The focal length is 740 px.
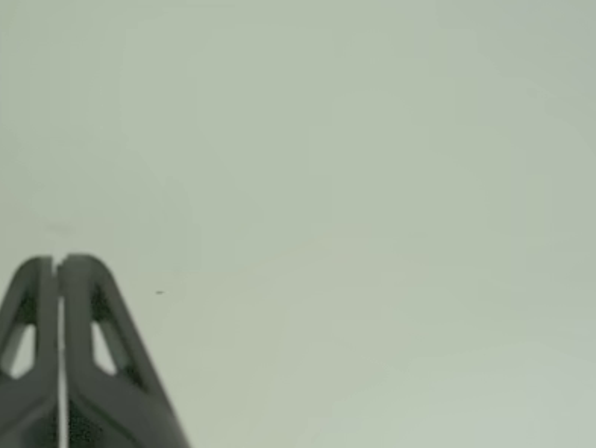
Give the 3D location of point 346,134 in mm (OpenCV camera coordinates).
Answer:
(40, -81, 722)

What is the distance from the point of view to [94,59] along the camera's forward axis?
61.5 cm

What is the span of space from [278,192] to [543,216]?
0.858ft

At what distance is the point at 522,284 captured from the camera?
88.5 centimetres

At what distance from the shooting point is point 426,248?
2.717 ft

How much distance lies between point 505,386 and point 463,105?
1.300 ft

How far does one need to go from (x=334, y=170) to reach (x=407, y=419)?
1.294 feet

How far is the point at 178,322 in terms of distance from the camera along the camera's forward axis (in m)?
0.822

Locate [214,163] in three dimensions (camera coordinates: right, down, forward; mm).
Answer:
(-77, -57, 709)

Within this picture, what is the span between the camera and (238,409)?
930mm

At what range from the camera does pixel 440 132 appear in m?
0.745

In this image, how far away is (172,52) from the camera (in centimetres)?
63.0

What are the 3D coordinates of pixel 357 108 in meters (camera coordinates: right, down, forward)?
(0.048, -0.102, 0.708)

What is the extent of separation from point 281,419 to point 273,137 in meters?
0.405

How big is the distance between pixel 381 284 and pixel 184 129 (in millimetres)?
288

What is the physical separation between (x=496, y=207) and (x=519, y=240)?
2.06 inches

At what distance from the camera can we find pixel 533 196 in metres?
0.811

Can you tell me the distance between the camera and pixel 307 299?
0.840 meters
